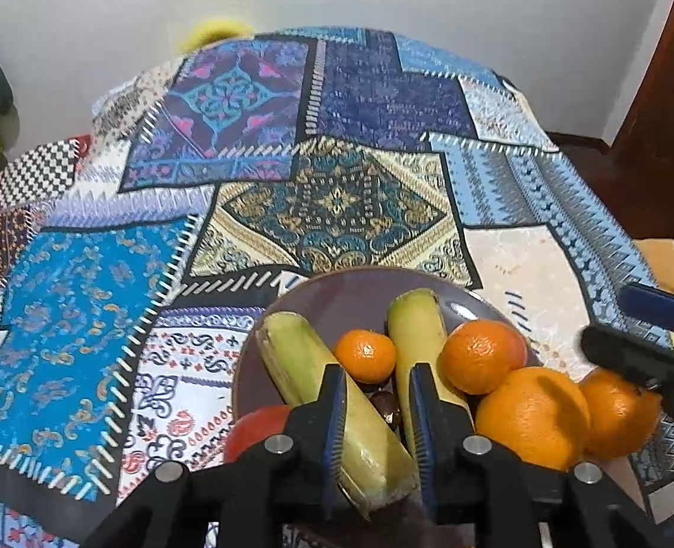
Question: Estimate the camera's range to the brown plate at pixel (x=355, y=293). Measure in millimetres.
Answer: 244

Question: I'd like the distance from the camera to point (x=264, y=34). Measure in millimetres.
Answer: 470

Question: Point (x=95, y=135) is how far from point (x=194, y=267), in millimetres?
Answer: 403

